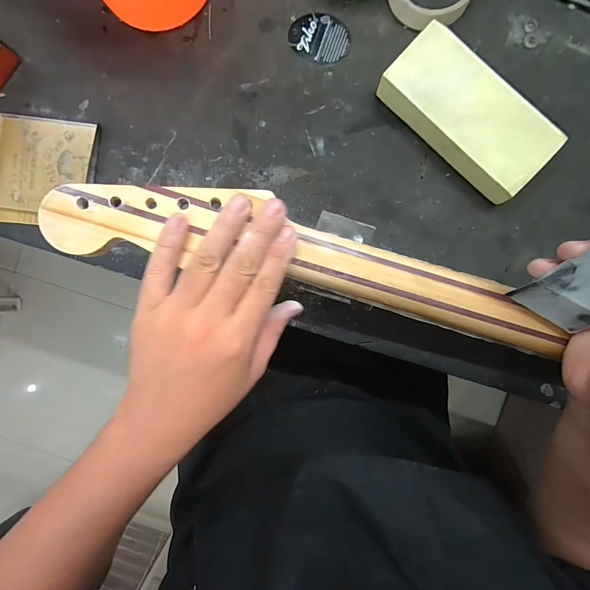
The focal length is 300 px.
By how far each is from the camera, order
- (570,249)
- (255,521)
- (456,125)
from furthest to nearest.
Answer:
(456,125) → (255,521) → (570,249)

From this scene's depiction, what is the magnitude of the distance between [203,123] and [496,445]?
125.9 cm

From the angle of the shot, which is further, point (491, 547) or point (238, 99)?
point (238, 99)

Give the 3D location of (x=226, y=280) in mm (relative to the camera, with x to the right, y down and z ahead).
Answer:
(-49, -11, 211)

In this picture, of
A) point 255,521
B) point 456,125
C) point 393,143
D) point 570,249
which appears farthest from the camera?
point 393,143

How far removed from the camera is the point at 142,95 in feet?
1.068

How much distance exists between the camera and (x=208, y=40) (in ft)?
1.058

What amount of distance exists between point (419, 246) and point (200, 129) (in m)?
0.266

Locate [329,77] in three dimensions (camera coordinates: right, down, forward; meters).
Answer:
(0.036, -0.231, 0.316)

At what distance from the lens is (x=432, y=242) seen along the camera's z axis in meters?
0.313

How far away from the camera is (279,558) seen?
0.659 feet

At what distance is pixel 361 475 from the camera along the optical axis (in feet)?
0.875

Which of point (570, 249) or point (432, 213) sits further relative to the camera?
point (432, 213)

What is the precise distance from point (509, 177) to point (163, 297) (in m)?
0.324

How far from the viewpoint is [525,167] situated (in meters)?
0.279

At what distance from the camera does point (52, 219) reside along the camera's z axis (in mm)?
215

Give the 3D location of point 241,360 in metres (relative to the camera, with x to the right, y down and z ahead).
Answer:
(-0.038, 0.046, 0.210)

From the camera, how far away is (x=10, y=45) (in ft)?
1.075

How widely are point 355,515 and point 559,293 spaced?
0.731ft

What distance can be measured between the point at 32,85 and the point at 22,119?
0.042 metres

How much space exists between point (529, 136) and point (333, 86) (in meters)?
0.197

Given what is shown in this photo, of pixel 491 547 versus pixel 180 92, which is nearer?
pixel 491 547

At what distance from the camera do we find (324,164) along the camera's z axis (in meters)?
0.318
